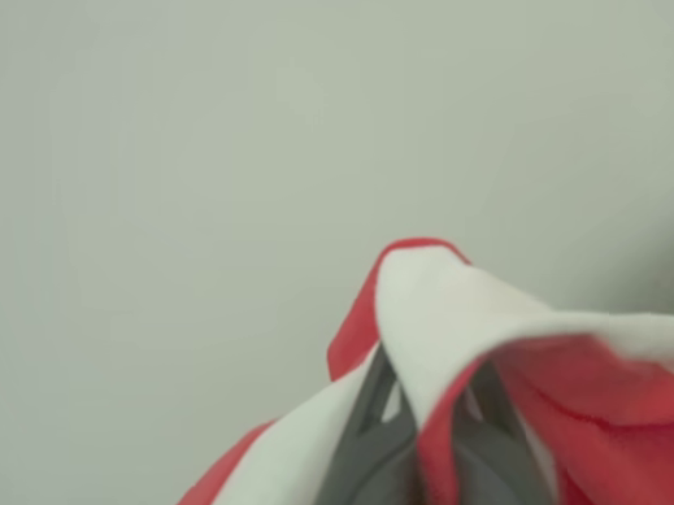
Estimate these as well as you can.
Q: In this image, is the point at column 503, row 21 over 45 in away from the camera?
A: no
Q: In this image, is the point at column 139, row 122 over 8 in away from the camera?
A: yes
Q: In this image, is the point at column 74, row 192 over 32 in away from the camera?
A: no
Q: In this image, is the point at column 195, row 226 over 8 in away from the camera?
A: yes
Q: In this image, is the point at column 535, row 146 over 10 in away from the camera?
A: yes
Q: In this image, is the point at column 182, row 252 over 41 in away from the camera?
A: no
